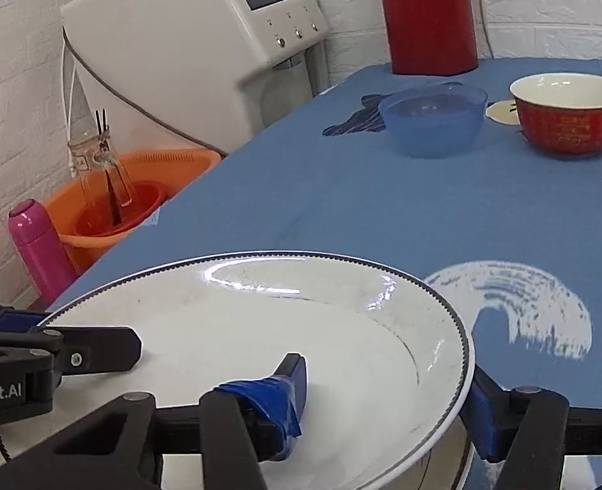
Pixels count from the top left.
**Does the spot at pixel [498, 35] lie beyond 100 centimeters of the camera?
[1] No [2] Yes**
[1] No

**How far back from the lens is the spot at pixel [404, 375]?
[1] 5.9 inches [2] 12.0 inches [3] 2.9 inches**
[1] 5.9 inches

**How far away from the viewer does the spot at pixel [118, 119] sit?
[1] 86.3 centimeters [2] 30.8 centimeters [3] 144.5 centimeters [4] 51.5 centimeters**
[1] 86.3 centimeters

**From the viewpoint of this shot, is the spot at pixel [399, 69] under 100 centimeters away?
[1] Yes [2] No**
[1] Yes

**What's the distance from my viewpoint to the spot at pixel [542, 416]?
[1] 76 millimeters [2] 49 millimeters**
[1] 76 millimeters

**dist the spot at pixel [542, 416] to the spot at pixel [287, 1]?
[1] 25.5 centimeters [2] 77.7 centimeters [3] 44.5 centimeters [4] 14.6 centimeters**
[2] 77.7 centimeters

